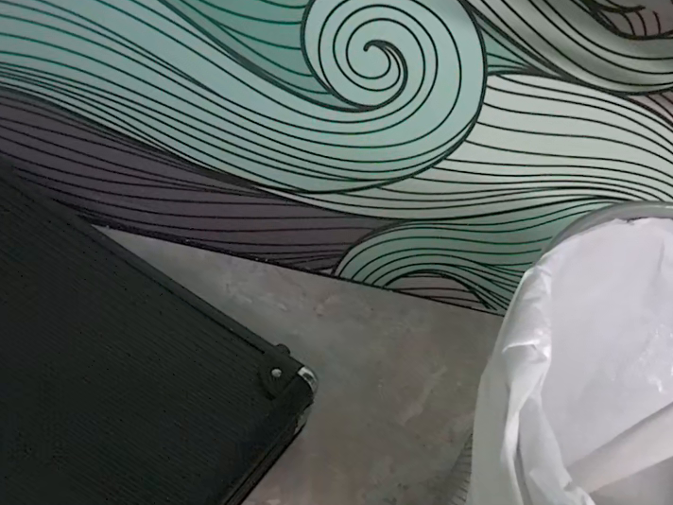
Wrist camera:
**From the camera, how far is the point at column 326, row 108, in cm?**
53.1 cm

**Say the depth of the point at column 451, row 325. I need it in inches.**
23.3 in

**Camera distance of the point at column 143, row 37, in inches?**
20.3 in

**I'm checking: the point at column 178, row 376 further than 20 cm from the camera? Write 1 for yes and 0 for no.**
1

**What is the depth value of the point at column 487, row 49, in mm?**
488 mm

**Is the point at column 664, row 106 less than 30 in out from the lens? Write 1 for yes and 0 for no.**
1

